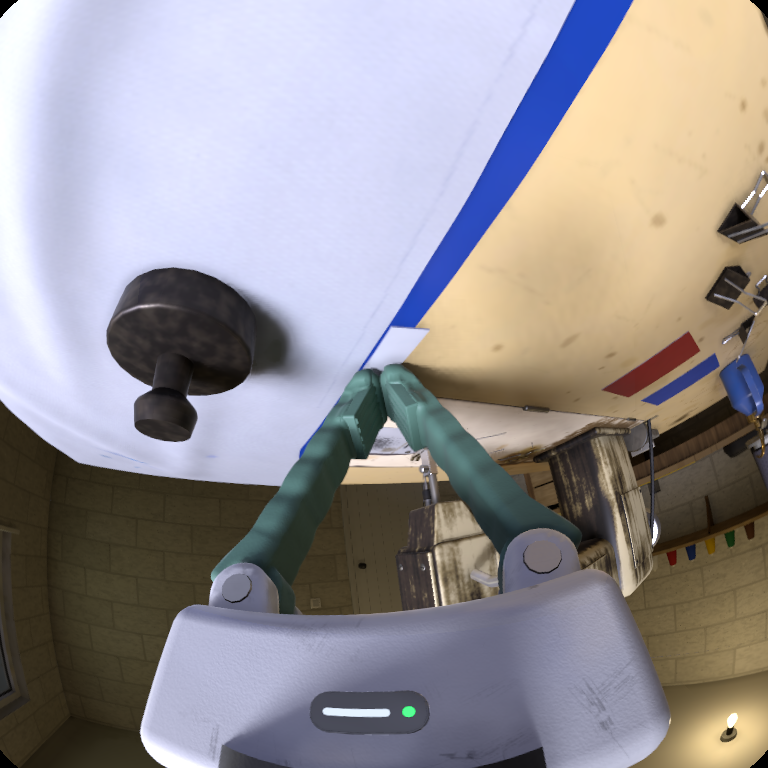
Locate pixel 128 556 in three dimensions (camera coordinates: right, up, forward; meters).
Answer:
(-1.852, -1.251, 1.552)

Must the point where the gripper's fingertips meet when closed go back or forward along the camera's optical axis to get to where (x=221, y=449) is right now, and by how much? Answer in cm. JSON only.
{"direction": "forward", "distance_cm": 7.5}

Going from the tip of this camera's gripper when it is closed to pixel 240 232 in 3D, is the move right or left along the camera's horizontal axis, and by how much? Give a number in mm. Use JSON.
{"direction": "left", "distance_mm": 45}

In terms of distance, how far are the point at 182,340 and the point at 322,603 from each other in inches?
103.93

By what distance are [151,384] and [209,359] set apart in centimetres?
4.1

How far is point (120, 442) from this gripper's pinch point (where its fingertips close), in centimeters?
24.6

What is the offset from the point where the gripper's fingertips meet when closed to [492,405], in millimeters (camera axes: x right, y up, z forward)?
(85, -13, 62)

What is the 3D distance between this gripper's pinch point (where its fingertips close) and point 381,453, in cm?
15.1

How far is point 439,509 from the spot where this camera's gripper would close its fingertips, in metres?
0.12

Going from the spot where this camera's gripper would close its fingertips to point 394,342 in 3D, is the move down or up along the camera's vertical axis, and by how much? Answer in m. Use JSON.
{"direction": "up", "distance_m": 0.024}

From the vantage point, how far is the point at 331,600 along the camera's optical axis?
6.874ft

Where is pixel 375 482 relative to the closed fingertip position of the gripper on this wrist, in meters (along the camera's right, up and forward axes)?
(-0.012, -0.136, 0.265)

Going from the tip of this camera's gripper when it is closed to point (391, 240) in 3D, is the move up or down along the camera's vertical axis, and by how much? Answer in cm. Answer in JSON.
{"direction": "up", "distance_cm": 5.1}

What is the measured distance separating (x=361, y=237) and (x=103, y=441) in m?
0.29

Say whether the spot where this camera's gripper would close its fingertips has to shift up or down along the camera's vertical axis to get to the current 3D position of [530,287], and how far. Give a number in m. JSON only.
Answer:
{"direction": "up", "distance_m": 0.047}

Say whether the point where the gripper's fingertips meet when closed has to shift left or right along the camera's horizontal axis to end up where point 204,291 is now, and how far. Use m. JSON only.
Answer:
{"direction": "left", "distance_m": 0.061}

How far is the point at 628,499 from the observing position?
13.25 inches

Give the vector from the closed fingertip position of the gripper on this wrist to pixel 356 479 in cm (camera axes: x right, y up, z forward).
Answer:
(-3.6, -12.2, 23.3)

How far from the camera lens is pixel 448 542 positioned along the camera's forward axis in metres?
0.22

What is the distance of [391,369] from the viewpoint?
0.16m
